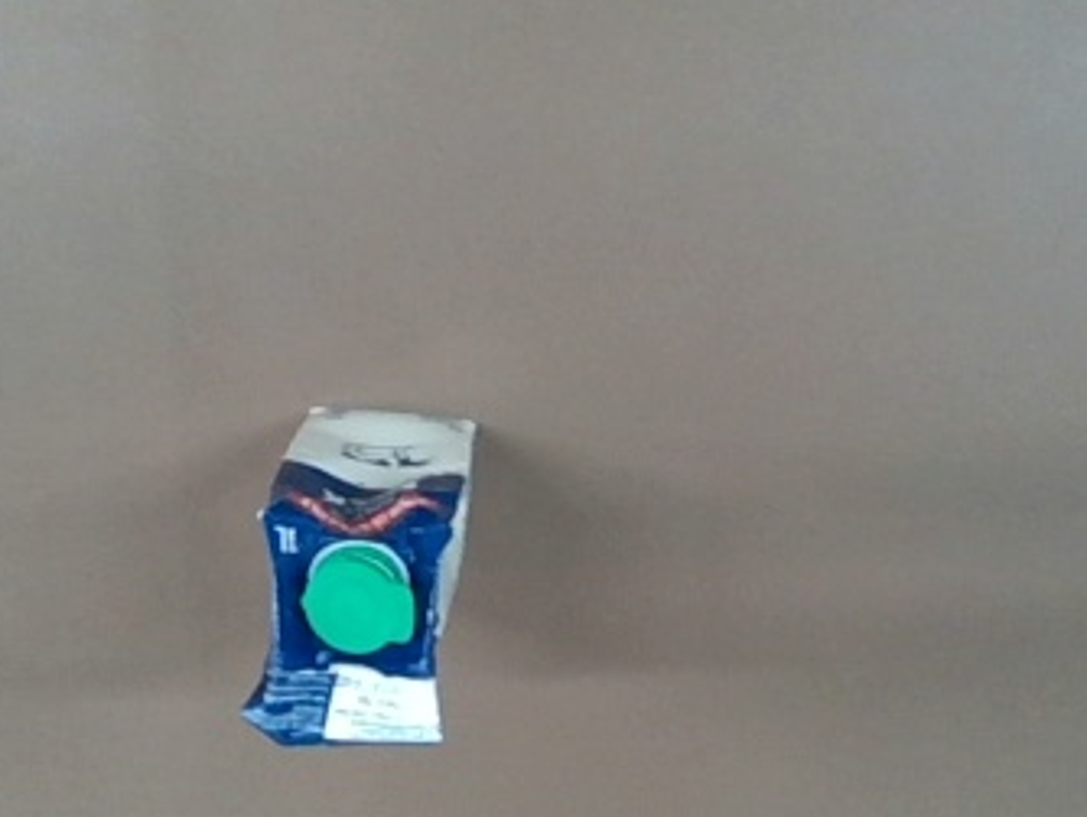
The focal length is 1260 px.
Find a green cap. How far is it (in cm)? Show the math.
Location: (359, 597)
Endpoints: (304, 609), (412, 587)
Span in the image = √((412 - 304)² + (609 - 587)²) = 110 px
Actual span ≈ 3.5 cm
Depth = focal length × actual span / span in the image = 1260 × 3.5 / 110 = 40.1 cm
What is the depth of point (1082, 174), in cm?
55.1
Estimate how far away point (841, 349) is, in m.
0.566
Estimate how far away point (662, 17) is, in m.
0.539
